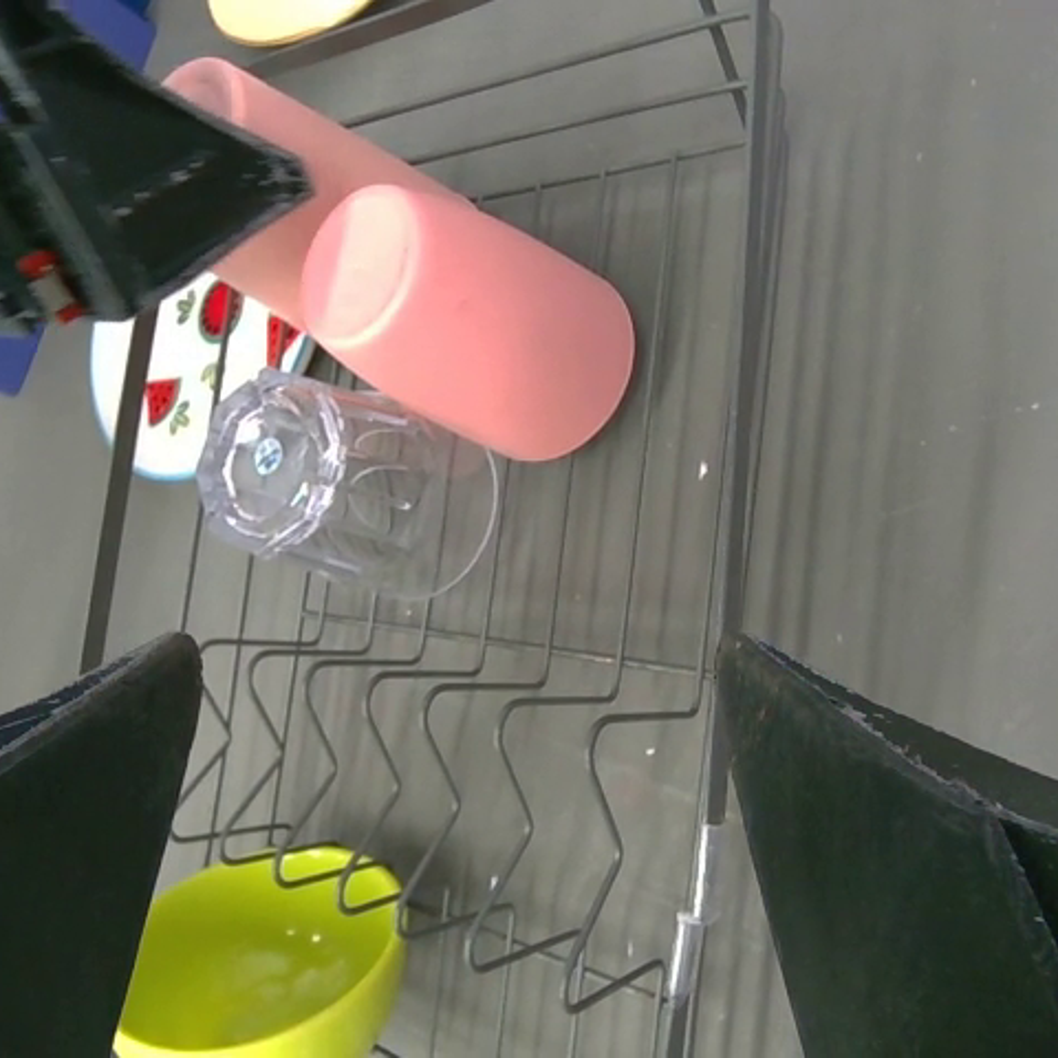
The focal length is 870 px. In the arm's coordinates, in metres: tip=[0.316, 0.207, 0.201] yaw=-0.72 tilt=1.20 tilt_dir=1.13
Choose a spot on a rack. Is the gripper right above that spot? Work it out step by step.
Rack: pixel (510, 739)
Going straight down, the gripper lands at: (770, 701)
Gap right in the image ≈ -0.107 m
Gap up in the image ≈ -0.013 m
Image right, in the arm's axes = (cos(yaw), sin(yaw)) = (cos(-0.72), sin(-0.72)) = (0.752, -0.659)
Image up, in the arm's axes = (-sin(yaw), cos(yaw)) = (0.659, 0.752)
Move = gap right × image right + gap up × image up = -0.107 × (0.752, -0.659) + (-0.013) × (0.659, 0.752) = (-0.089, 0.061) m
Goal = tip + move = (0.316, 0.207) + (-0.089, 0.061) = (0.227, 0.268) m
Distance to move = √((-0.089)² + 0.061²) = 0.108 m
Lined up (within 0.02 m)? 0.108 ≥ 0.02, so no
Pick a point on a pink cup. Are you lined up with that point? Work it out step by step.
Pink cup: pixel (446, 307)
Going straight down, the gripper lands at: (770, 701)
Gap right in the image ≈ -0.051 m
Gap up in the image ≈ 0.110 m
Image right, in the arm's axes = (cos(yaw), sin(yaw)) = (cos(-0.72), sin(-0.72)) = (0.752, -0.659)
Image up, in the arm's axes = (-sin(yaw), cos(yaw)) = (0.659, 0.752)
Move = gap right × image right + gap up × image up = -0.051 × (0.752, -0.659) + 0.110 × (0.659, 0.752) = (0.034, 0.116) m
Goal = tip + move = (0.316, 0.207) + (0.034, 0.116) = (0.350, 0.323) m
Distance to move = √(0.034² + 0.116²) = 0.121 m
Lined up (within 0.02 m)? 0.121 ≥ 0.02, so no
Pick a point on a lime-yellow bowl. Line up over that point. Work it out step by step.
Lime-yellow bowl: pixel (254, 968)
Going straight down, the gripper lands at: (770, 701)
Gap right in the image ≈ -0.196 m
Gap up in the image ≈ -0.103 m
Image right, in the arm's axes = (cos(yaw), sin(yaw)) = (cos(-0.72), sin(-0.72)) = (0.752, -0.659)
Image up, in the arm's axes = (-sin(yaw), cos(yaw)) = (0.659, 0.752)
Move = gap right × image right + gap up × image up = -0.196 × (0.752, -0.659) + (-0.103) × (0.659, 0.752) = (-0.215, 0.052) m
Goal = tip + move = (0.316, 0.207) + (-0.215, 0.052) = (0.101, 0.259) m
Distance to move = √((-0.215)² + 0.052²) = 0.221 m
Lined up before the move (within 0.02 m)? 0.221 ≥ 0.02, so no
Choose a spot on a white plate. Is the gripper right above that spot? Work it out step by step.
White plate: pixel (186, 347)
Going straight down, the gripper lands at: (770, 701)
Gap right in the image ≈ -0.323 m
Gap up in the image ≈ 0.213 m
Image right, in the arm's axes = (cos(yaw), sin(yaw)) = (cos(-0.72), sin(-0.72)) = (0.752, -0.659)
Image up, in the arm's axes = (-sin(yaw), cos(yaw)) = (0.659, 0.752)
Move = gap right × image right + gap up × image up = -0.323 × (0.752, -0.659) + 0.213 × (0.659, 0.752) = (-0.103, 0.373) m
Goal = tip + move = (0.316, 0.207) + (-0.103, 0.373) = (0.213, 0.580) m
Distance to move = √((-0.103)² + 0.373²) = 0.387 m
Lined up (within 0.02 m)? 0.387 ≥ 0.02, so no
